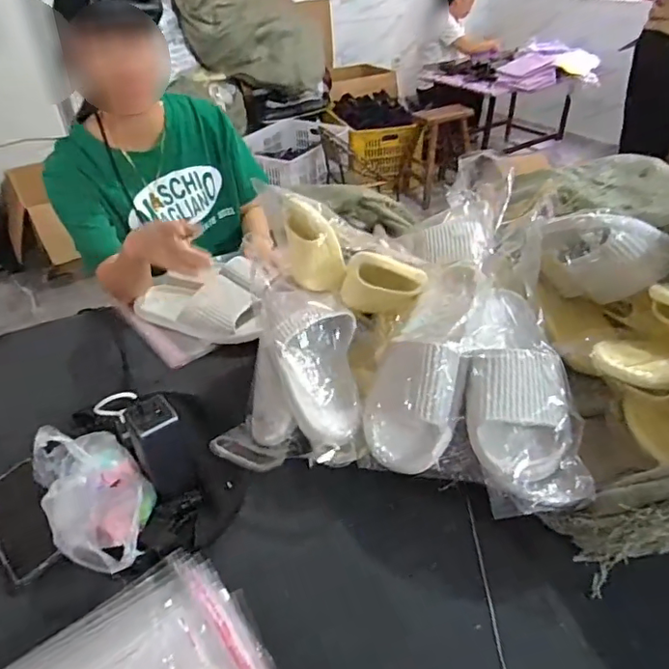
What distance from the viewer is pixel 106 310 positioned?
3.327ft

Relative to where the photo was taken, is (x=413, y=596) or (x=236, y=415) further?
(x=236, y=415)

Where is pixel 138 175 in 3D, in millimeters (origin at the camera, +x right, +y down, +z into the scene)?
(-397, -322, 1084)

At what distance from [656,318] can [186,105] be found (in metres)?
0.935

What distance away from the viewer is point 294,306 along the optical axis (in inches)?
27.94

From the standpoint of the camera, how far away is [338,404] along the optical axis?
663 mm

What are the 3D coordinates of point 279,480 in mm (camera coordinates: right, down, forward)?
(-66, 175, 640)

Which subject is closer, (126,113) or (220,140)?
(126,113)

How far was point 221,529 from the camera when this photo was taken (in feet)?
2.022

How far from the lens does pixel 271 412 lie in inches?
27.27

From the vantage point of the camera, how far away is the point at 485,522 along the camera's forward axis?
607mm

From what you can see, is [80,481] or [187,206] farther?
[187,206]

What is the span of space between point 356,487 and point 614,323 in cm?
43.7

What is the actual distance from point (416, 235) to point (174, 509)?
55.1cm

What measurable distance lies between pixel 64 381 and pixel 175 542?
1.310 ft

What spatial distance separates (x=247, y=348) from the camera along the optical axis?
84.8 centimetres

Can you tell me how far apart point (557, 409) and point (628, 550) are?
5.73 inches

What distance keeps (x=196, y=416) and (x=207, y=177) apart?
0.625 metres

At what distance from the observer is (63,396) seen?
2.700 ft

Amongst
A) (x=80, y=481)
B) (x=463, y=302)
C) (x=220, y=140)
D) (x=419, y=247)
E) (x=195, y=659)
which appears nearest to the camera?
(x=195, y=659)

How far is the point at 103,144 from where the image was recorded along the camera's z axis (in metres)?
1.021

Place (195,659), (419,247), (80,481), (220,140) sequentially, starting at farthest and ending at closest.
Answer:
(220,140)
(419,247)
(80,481)
(195,659)

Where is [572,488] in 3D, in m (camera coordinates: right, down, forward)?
(0.241, 0.156, 0.545)
